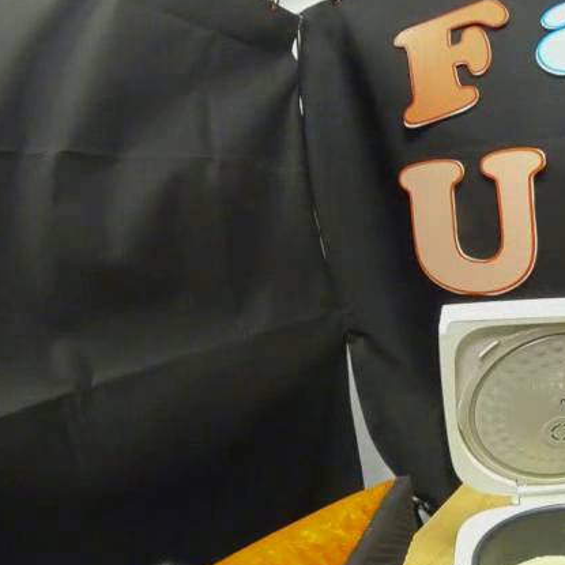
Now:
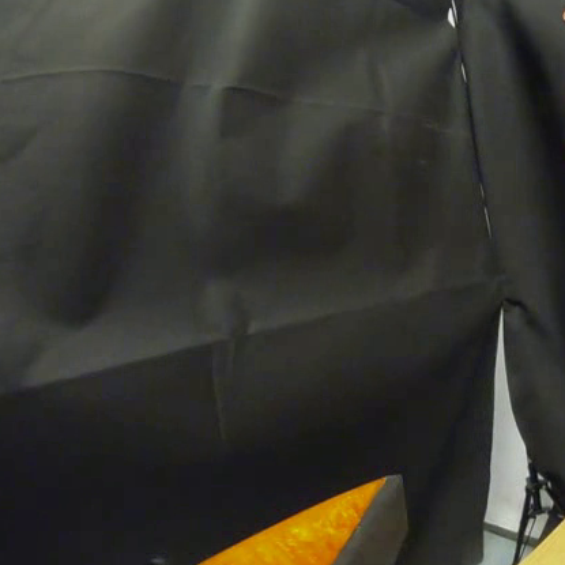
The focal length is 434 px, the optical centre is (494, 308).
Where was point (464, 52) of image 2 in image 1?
[304, 84]
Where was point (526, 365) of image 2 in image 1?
[376, 393]
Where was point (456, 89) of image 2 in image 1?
[291, 124]
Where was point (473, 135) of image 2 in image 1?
[306, 169]
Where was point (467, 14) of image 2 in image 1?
[310, 44]
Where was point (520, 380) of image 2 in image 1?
[373, 407]
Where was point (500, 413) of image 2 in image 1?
[362, 439]
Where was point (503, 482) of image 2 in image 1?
hidden
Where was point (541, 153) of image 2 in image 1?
[374, 181]
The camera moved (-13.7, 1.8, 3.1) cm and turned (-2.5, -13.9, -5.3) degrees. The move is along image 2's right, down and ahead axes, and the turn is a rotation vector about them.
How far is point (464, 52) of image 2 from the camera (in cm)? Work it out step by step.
Same point in image 1: (304, 84)
Lens distortion: too large to triangulate
Estimated depth ≈ 101.5 cm
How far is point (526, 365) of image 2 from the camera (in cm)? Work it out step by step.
Same point in image 1: (376, 393)
Lens distortion: too large to triangulate
Estimated depth ≈ 112.3 cm
